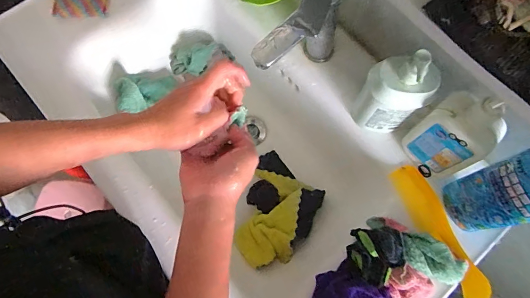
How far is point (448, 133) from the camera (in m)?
0.442
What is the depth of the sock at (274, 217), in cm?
60.9
